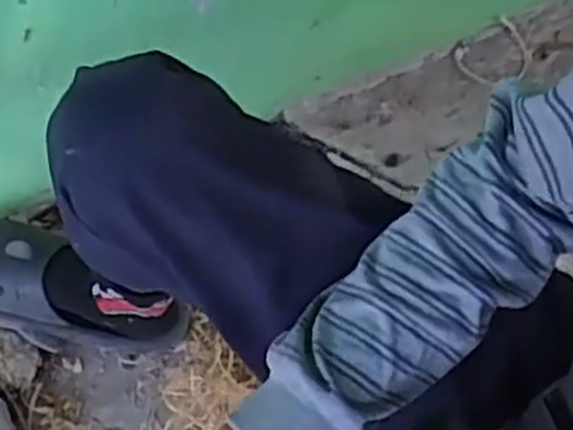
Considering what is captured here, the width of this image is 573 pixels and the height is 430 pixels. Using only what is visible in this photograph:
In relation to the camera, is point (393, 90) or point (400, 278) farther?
point (393, 90)

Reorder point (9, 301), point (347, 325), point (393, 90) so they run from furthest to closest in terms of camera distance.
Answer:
1. point (393, 90)
2. point (9, 301)
3. point (347, 325)

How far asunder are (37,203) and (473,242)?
2.379 ft

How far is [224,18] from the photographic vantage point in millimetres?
906

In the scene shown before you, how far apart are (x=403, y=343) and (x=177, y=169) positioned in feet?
0.536

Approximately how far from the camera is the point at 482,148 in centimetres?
47.7

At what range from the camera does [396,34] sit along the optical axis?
105.2 cm

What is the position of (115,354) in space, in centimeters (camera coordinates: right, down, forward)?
(-20.4, 16.7, 99.8)

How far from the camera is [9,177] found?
1.002 metres

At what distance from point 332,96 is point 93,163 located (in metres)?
0.626

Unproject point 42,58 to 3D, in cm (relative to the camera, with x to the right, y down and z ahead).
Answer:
(-24.0, -15.3, 83.4)

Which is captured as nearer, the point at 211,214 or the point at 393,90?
the point at 211,214

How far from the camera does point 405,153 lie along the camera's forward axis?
1.062 metres

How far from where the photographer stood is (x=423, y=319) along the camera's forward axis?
0.473 meters

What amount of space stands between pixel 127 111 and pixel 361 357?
0.192 m

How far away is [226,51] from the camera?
0.956m

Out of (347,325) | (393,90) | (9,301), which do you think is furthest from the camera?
(393,90)

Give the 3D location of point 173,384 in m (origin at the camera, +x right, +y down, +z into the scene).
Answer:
(-0.124, 0.186, 0.915)

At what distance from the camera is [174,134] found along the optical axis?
0.491 metres

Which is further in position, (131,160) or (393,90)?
(393,90)

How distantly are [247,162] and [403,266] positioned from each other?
112 mm

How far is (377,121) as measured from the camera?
108.6cm

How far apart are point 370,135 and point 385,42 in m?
0.114
